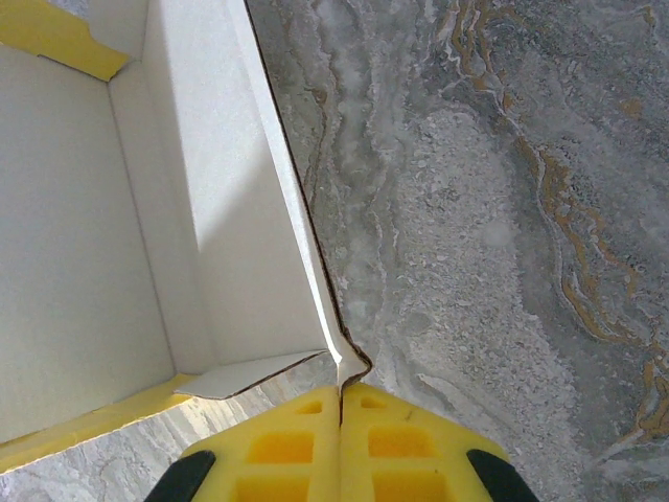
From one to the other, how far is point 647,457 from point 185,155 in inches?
9.27

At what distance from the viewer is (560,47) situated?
0.589 feet

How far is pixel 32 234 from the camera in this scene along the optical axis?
0.596 feet

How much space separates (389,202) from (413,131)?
0.119 feet

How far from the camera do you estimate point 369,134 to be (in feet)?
0.670

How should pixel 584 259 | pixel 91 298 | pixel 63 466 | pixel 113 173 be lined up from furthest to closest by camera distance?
pixel 63 466
pixel 113 173
pixel 91 298
pixel 584 259

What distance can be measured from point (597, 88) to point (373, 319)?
142 mm

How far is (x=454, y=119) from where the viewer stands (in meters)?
0.192

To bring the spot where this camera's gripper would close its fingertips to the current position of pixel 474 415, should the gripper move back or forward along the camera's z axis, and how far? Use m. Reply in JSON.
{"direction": "forward", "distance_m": 0.089}

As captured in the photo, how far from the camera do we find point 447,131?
7.58 inches

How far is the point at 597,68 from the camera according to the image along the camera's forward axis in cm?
17.5

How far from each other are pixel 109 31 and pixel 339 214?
15.0 centimetres

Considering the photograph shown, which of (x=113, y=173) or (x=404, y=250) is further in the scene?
(x=113, y=173)

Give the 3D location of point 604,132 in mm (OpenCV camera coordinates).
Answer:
(115, -51, 173)

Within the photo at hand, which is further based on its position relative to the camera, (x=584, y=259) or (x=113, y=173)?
(x=113, y=173)

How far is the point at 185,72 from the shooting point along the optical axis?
17.7 cm

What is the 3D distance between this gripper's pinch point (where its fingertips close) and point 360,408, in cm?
1.5

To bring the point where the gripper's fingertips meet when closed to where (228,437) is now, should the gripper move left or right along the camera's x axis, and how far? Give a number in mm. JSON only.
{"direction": "left", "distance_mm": 19}

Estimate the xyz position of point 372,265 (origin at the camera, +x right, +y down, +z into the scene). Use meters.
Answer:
(0.018, 0.007, 0.200)

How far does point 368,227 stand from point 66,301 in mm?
145

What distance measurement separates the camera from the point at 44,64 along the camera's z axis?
21.3cm

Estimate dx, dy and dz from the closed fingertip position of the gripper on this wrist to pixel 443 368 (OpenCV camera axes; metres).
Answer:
(0.049, 0.019, 0.094)

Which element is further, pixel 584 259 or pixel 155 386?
pixel 155 386

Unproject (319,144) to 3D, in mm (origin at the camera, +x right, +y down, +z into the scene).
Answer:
(-9, -55, 212)

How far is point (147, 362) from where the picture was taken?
0.685 ft

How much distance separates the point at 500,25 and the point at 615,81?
2.20 inches

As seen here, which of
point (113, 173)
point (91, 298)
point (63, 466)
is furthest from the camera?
point (63, 466)
